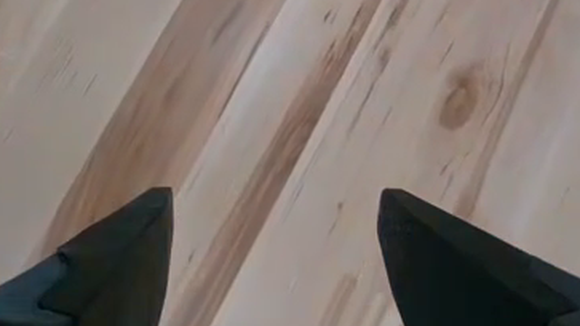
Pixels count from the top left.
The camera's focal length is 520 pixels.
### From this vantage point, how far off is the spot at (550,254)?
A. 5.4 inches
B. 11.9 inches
B. 11.9 inches

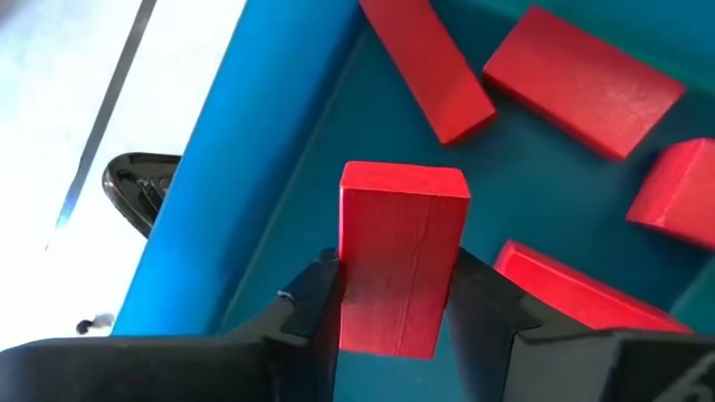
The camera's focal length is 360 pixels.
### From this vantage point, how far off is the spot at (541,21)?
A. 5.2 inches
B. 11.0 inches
A. 5.2 inches

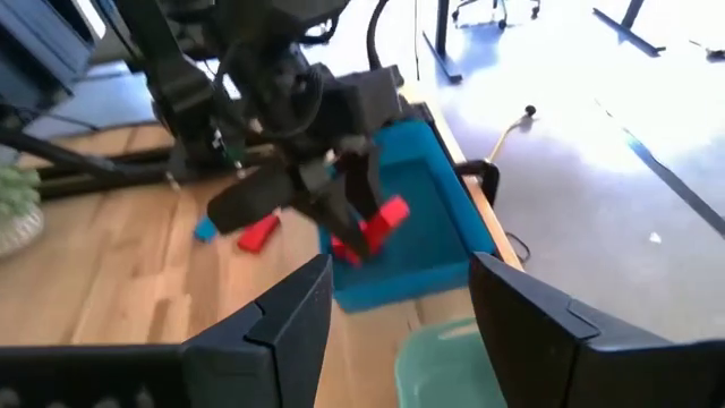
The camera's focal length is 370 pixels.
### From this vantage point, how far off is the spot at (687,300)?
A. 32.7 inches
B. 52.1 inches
B. 52.1 inches

